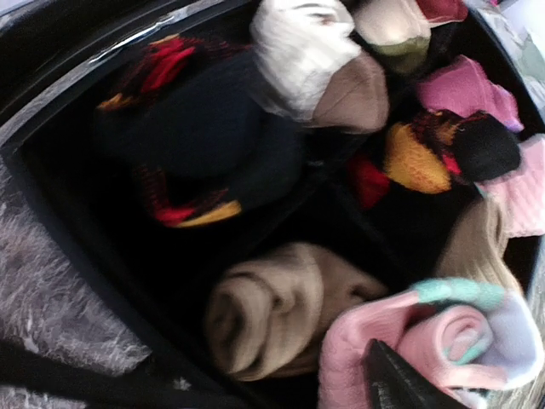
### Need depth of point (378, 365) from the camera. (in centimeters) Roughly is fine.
8

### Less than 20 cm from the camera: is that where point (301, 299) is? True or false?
true

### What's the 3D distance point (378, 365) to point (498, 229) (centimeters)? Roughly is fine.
10

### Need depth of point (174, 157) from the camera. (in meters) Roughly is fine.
0.07

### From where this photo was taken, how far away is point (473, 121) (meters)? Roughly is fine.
0.11

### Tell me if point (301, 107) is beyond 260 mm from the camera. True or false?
false

